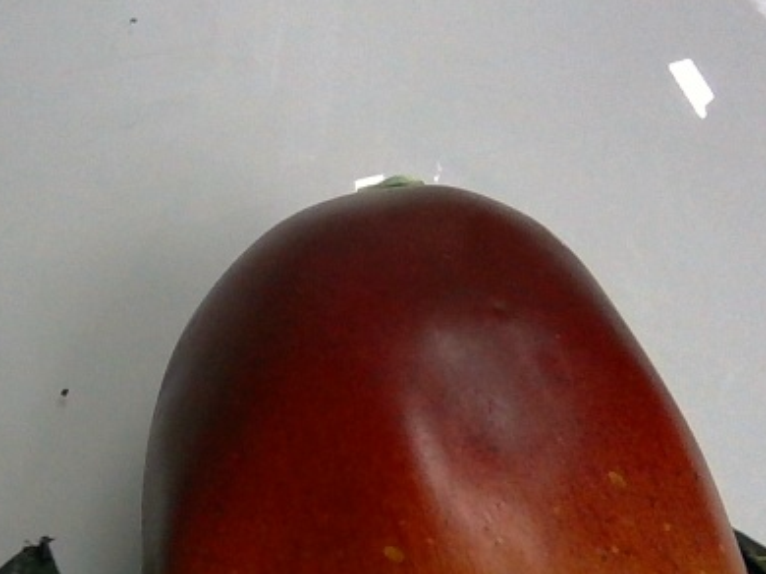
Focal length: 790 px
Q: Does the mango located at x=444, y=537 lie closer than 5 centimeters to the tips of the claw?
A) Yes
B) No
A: A
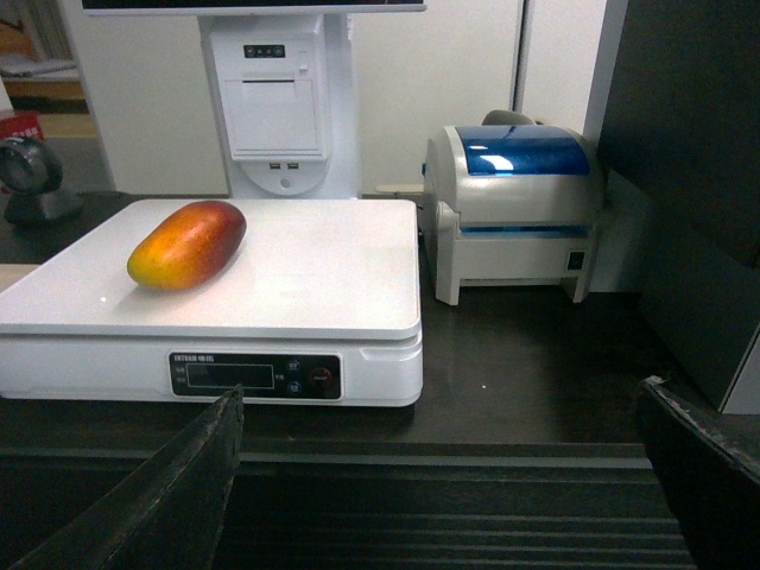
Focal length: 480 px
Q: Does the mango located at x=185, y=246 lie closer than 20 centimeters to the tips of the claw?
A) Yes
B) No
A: B
